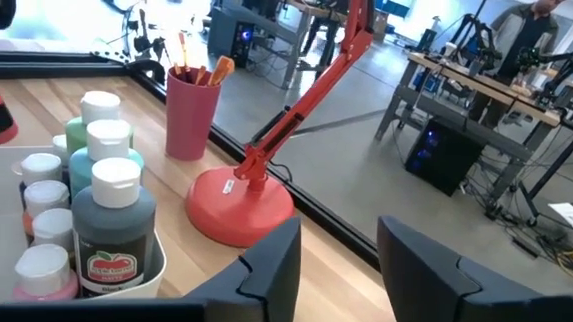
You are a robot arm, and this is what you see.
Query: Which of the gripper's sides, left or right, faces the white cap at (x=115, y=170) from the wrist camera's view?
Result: left
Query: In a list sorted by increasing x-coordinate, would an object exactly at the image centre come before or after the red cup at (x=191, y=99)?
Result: after
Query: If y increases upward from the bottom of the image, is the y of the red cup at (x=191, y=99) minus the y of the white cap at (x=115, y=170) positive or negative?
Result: positive
